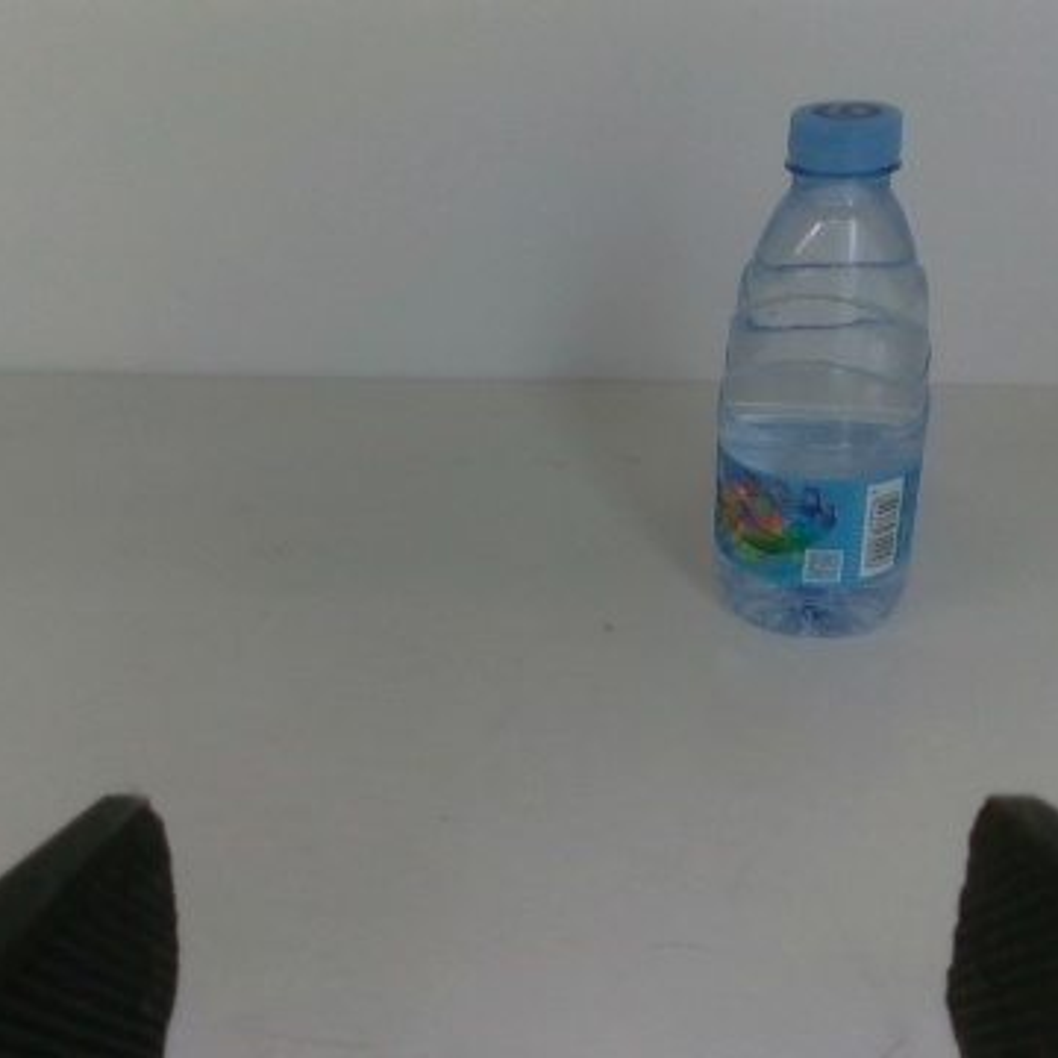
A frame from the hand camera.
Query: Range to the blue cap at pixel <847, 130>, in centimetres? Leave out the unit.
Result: 37.4
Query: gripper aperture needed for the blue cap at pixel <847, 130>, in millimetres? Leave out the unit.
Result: 30
